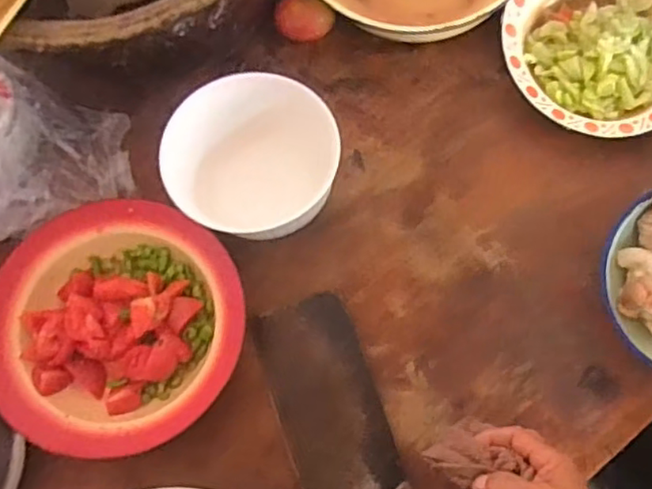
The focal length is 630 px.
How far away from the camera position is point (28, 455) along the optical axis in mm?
572

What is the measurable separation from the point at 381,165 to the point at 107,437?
1.151ft

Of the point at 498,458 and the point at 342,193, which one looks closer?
the point at 498,458

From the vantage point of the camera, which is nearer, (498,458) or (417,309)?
(498,458)

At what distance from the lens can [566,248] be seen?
0.61m

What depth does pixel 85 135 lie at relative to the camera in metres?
0.62

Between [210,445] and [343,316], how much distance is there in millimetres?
167

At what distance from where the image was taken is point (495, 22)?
644 mm

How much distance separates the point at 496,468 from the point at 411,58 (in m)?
0.42

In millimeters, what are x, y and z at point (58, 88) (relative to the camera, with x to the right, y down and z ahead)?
(-256, -151, 691)

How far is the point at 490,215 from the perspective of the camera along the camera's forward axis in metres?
0.62

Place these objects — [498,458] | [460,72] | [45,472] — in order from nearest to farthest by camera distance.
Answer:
[498,458] < [45,472] < [460,72]

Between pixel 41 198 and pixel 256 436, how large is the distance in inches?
10.91

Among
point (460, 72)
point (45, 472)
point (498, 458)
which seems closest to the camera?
point (498, 458)

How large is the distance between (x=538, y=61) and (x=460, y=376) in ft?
1.10

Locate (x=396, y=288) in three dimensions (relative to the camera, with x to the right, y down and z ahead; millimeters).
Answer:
(71, 43, 608)

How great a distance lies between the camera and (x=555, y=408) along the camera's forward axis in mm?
564

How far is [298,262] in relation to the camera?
2.037 ft

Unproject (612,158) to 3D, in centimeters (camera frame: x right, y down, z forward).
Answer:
(29.9, -9.0, 62.1)

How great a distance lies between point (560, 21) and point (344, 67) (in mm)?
233

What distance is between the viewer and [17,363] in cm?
58.8

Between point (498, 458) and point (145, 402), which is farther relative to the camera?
point (145, 402)

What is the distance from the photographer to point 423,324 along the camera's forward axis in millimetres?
603
